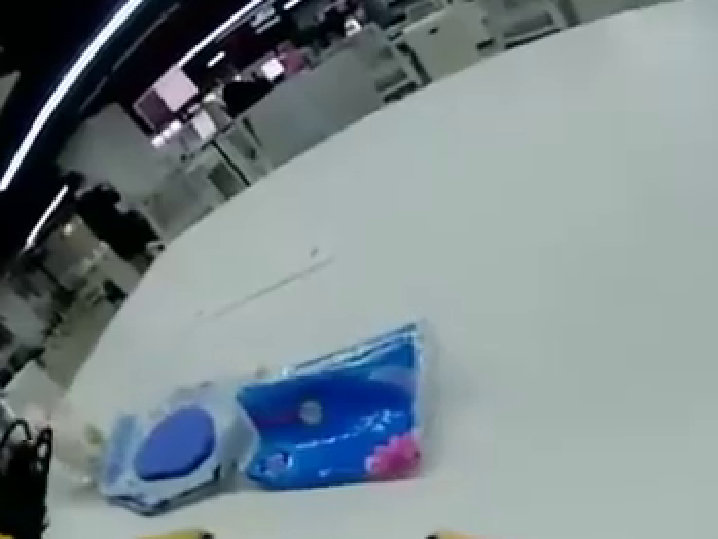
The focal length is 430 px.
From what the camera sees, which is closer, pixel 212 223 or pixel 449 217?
pixel 449 217

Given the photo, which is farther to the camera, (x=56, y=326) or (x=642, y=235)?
(x=56, y=326)

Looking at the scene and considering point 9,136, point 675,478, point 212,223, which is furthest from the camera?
point 9,136

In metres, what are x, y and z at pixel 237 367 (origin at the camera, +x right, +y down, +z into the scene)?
(-0.119, 0.094, 0.403)

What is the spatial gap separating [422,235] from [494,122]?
0.241 metres

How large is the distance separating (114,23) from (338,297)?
4.424 meters

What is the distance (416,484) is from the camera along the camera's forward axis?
202mm

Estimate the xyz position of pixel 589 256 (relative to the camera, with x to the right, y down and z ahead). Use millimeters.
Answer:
(155, -15, 262)

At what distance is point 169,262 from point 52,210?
190.27 inches

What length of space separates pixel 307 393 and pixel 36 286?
18.814 ft

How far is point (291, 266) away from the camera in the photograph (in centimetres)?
52.3

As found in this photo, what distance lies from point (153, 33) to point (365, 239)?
561.6cm

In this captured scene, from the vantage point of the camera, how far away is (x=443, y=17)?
101.25 inches

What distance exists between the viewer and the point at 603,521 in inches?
5.34

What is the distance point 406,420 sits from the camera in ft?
0.757

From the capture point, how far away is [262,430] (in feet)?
0.912

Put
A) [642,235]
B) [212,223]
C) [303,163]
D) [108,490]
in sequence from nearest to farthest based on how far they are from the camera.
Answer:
[642,235]
[108,490]
[303,163]
[212,223]

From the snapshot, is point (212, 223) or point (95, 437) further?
point (212, 223)

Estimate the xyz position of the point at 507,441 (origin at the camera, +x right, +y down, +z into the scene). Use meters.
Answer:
(0.076, 0.082, 0.195)

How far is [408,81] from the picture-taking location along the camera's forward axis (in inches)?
109.25

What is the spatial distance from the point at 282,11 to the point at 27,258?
4.219m

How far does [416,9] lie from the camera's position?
4049 millimetres

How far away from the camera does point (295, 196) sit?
0.766m
